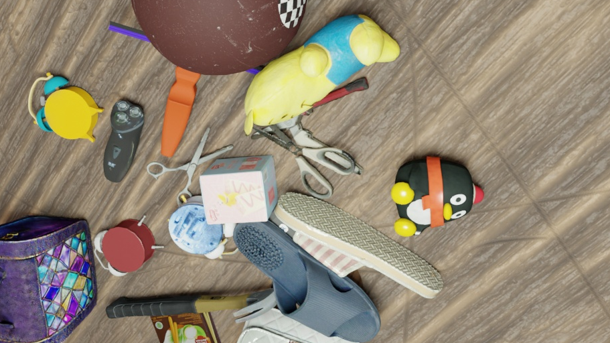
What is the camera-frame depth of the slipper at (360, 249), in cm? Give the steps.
Edges: (280, 197), (438, 294)
Actual size across the line of sight ~ 26.8 cm
Size in the image = sqrt((438 - 280)**2 + (294 - 197)**2) = 185 px
Focal length ~ 610 px
Distance from the camera = focal length * actual size / size in the image = 610 * 26.8 / 185 = 88.4 cm
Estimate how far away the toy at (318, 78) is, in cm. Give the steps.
Edges: (244, 131), (397, 42)
Actual size across the line of sight ~ 23.3 cm
Size in the image = sqrt((397 - 244)**2 + (131 - 42)**2) = 177 px
Distance from the camera = focal length * actual size / size in the image = 610 * 23.3 / 177 = 80.3 cm
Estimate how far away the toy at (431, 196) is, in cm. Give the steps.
Edges: (390, 195), (483, 195)
Actual size across the line of sight ~ 12.5 cm
Size in the image = 483 - 390 = 93 px
Distance from the camera = focal length * actual size / size in the image = 610 * 12.5 / 93 = 82.0 cm
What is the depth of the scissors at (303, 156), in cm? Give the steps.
Edges: (256, 127), (329, 198)
Actual size across the line of sight ~ 14.9 cm
Size in the image = sqrt((329 - 256)**2 + (198 - 127)**2) = 102 px
Distance from the camera = focal length * actual size / size in the image = 610 * 14.9 / 102 = 89.1 cm
